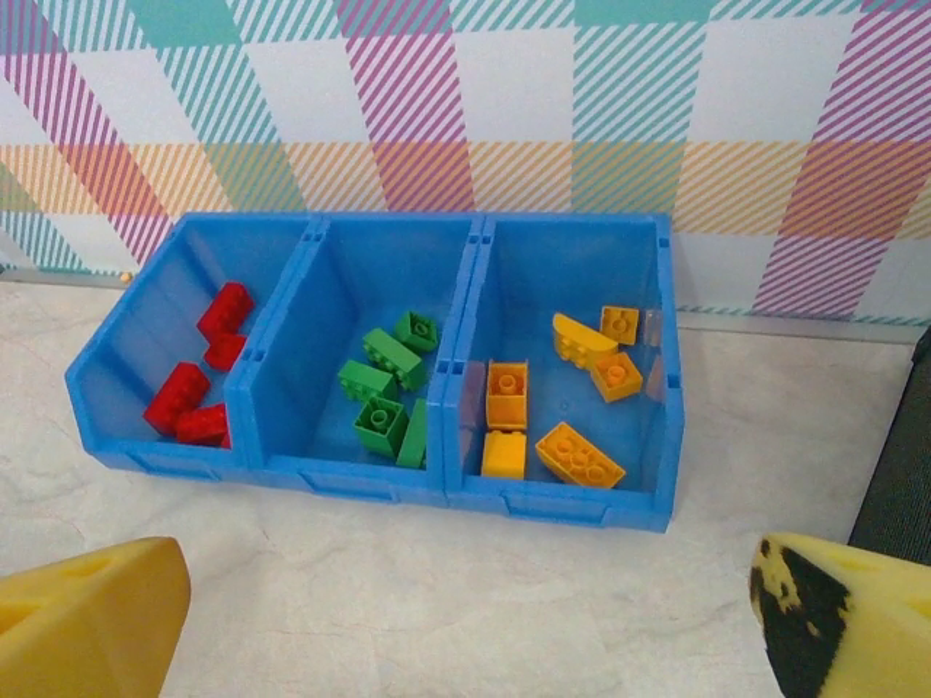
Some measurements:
If the image were wrongly displayed as its mirror image, which way would one look from the green lego at (380, 425) to find the red lego at (179, 396), left or right?

Right

If the red lego at (179, 396) were moved halfway toward the green lego at (380, 425), would it then be left of the green lego at (380, 425) in the camera's view?

Yes

In the sentence 'the blue plastic three-compartment bin at (335, 277) is ___ than the red lego at (179, 396)', which word makes the sentence false, smaller or bigger?

Smaller

